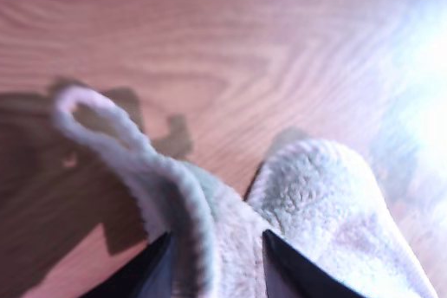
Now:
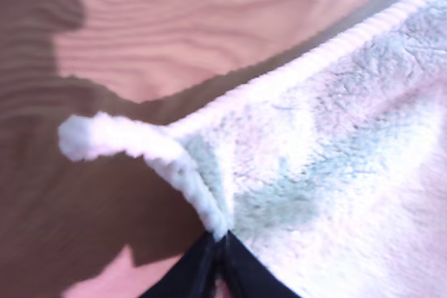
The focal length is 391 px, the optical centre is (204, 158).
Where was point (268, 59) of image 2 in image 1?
[173, 134]
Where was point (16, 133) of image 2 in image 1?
out of view
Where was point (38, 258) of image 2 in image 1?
out of view
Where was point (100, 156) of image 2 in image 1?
moved
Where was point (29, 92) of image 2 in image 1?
out of view
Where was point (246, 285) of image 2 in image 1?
on the gripper
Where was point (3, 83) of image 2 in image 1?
out of view
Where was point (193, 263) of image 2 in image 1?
on the gripper
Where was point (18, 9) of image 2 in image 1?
out of view
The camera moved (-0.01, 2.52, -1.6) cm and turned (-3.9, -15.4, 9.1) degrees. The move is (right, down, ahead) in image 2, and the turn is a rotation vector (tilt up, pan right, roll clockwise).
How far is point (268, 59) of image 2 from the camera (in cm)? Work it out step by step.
Match in image 1: (173, 134)
Lens distortion: small
Corrected for the turn = (173, 134) rotated by (3.9, 15.4, -9.1) degrees = (273, 103)
Disparity in y = 103 - 59 = 44 px
Pixels from centre = 103 - 158 = -55 px
Depth = (focal length * move down - pixels from centre * move ahead) / disparity = (391 * 2.52 - (-55) * (-1.6)) / 44 = (985.32 - 88) / 44 = 897.32 / 44 = 20.4 cm
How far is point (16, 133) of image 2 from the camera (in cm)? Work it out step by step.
Match in image 1: out of view, so can't triangulate
Depth by eye ≈ 15.9 cm
